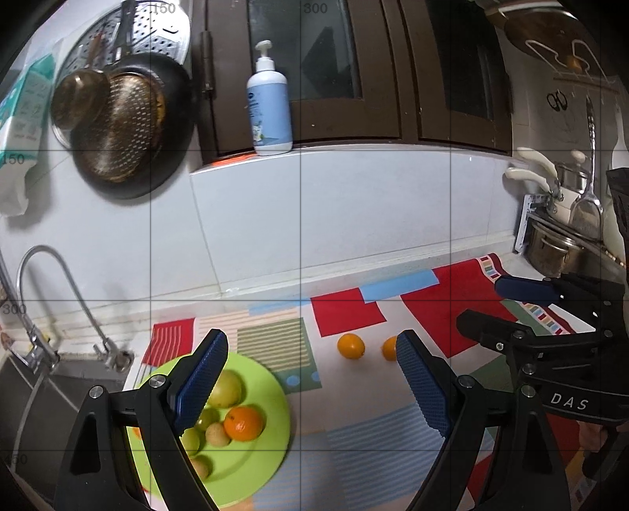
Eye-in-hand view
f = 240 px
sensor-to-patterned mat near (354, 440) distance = 0.200 m
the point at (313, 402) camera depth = 0.250 m
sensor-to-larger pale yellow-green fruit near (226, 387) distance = 0.230 m
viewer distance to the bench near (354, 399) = 0.247 m
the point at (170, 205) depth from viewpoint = 0.311 m
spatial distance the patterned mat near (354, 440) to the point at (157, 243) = 0.388 m
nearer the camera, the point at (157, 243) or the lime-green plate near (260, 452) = The lime-green plate near (260, 452)
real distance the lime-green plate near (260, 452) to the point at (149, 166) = 0.364 m
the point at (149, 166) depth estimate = 0.248 m
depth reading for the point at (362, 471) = 0.167 m
